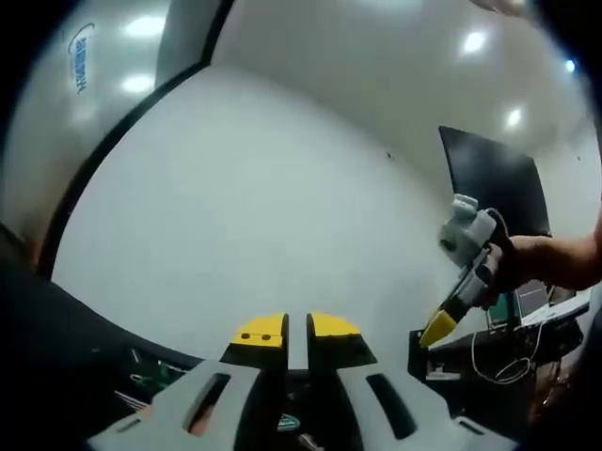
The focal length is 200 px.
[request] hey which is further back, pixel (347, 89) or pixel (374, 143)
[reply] pixel (374, 143)
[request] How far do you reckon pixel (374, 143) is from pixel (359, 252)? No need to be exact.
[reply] 109cm
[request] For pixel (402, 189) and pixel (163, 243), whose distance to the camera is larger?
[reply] pixel (402, 189)
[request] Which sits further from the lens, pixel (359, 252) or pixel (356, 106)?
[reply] pixel (356, 106)
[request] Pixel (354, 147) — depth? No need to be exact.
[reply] 132cm
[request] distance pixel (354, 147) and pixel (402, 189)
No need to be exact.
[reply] 51cm
